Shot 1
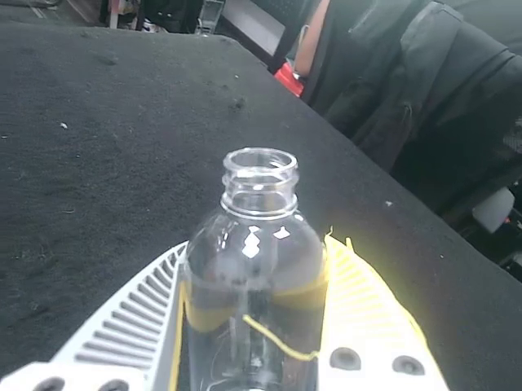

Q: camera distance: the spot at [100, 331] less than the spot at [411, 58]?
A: Yep
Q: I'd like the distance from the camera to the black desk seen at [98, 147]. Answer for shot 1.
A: Approx. 28.9 cm
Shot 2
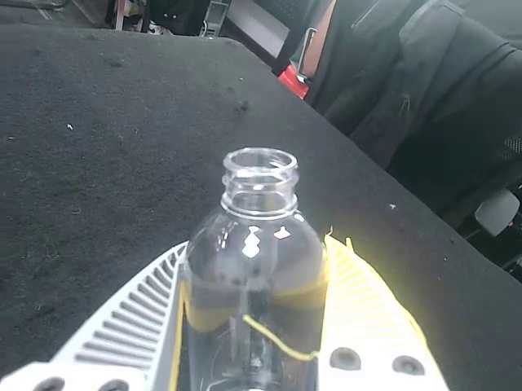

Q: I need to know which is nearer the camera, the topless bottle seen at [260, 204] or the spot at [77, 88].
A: The topless bottle seen at [260, 204]
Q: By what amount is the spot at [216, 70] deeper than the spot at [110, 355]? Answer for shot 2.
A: Approx. 37.7 cm
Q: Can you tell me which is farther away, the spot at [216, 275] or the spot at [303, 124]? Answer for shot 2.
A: The spot at [303, 124]
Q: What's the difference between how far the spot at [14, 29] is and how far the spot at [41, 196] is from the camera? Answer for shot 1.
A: Approx. 11.5 cm
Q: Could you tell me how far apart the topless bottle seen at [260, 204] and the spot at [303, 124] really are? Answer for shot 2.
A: Approx. 36.3 cm
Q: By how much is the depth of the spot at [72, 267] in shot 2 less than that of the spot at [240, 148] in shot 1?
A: 14.8 cm
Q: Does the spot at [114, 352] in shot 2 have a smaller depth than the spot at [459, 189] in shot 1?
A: Yep
